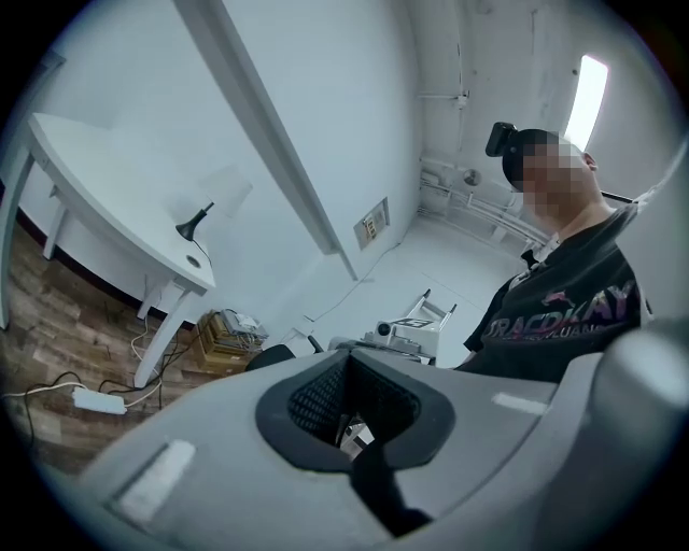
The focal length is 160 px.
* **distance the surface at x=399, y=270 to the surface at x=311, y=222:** 139cm.
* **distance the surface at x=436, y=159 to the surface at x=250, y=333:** 267cm.
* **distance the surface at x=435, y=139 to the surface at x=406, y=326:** 226cm.
